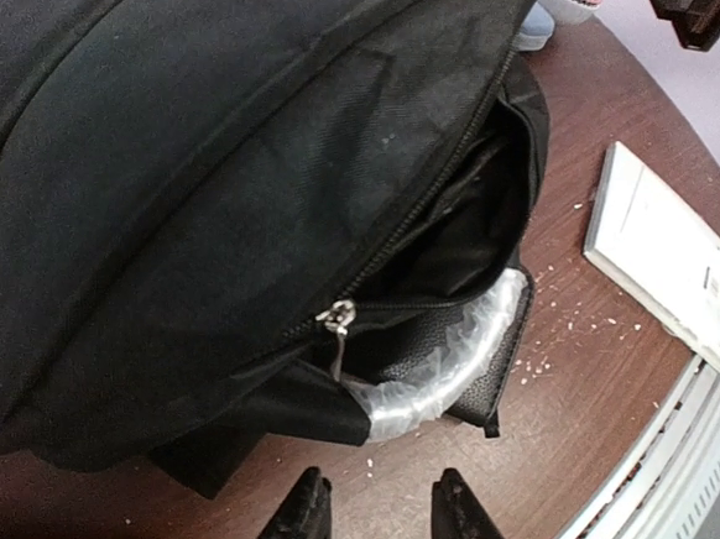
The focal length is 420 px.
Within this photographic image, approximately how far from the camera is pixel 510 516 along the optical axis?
21.9cm

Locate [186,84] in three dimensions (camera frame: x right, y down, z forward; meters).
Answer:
(-0.039, -0.041, 0.081)

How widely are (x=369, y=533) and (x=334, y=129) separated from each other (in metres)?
0.213

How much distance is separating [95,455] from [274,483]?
0.441 ft

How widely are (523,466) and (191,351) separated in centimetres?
23.2

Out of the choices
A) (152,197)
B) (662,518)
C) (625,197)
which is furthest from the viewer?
(625,197)

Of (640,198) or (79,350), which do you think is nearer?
(79,350)

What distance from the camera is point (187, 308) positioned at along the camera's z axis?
82mm

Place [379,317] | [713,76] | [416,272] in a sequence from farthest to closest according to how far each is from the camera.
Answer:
[713,76] > [416,272] > [379,317]

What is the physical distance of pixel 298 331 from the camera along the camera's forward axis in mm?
97

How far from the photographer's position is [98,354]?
80mm

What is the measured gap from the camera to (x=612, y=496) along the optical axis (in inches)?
9.25

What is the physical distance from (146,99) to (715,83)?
69.4 centimetres

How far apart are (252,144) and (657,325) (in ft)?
1.196

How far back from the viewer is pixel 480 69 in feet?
0.318

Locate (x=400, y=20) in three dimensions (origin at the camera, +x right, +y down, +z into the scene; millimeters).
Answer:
(9, -59, 87)

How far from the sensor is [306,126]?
0.085m

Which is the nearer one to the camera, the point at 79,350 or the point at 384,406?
the point at 79,350

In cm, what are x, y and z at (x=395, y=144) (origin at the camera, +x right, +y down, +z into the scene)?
(0.8, -2.9, 9.2)

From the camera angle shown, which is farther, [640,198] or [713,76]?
[713,76]

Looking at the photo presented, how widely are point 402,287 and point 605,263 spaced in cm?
24.0

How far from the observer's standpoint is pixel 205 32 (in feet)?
0.275

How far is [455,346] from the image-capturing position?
0.543ft
